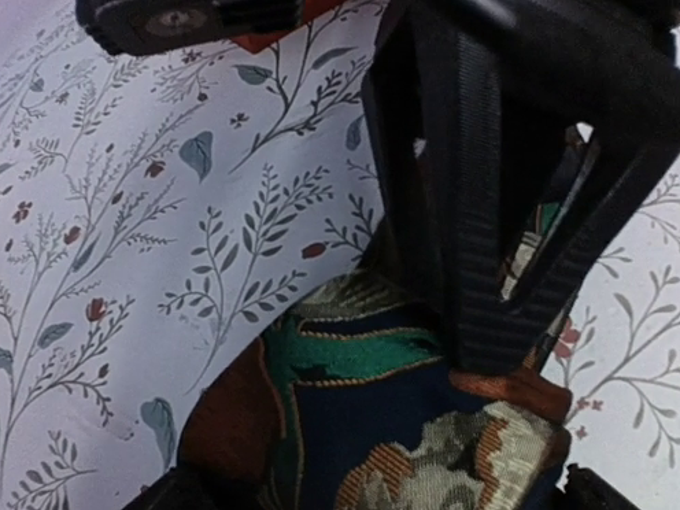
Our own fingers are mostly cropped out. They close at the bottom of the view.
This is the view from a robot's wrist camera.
In a straight line, how far is the roll near column 396, row 461 from the fingertips?

2.4 cm.

